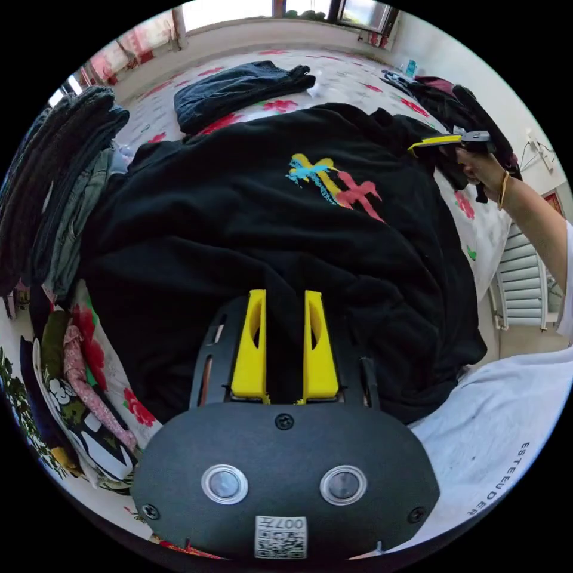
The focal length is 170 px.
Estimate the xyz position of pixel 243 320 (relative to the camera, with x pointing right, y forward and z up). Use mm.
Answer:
(-25, 92, -16)

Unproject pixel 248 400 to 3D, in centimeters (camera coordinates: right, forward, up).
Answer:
(-1.6, 5.9, -4.5)

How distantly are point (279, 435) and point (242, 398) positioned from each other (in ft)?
0.08

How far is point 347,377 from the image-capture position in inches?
2.61

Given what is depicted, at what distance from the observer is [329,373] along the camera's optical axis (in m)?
0.07

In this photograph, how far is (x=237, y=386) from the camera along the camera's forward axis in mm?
61

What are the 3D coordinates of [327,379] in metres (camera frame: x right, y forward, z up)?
(0.017, 0.065, -0.038)

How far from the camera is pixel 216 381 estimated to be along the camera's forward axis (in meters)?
0.06

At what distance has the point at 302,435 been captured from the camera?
0.04 metres

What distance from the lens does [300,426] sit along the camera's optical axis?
0.144ft

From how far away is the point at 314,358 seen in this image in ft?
0.24

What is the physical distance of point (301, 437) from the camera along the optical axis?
4.1 centimetres

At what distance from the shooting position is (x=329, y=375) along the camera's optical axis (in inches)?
2.63
